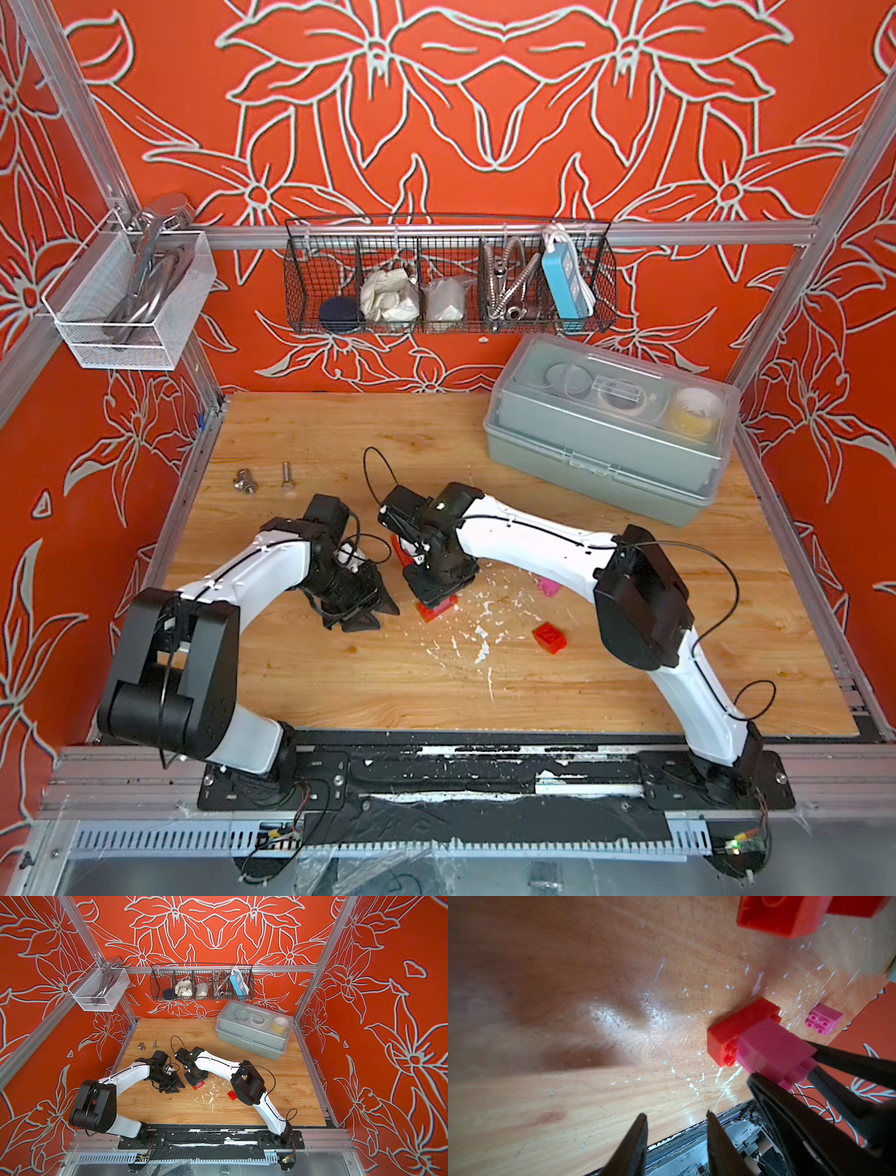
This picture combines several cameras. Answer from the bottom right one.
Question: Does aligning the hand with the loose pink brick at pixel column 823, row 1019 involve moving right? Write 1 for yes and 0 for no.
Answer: 1

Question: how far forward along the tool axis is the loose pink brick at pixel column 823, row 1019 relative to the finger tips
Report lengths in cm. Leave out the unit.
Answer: 14.7

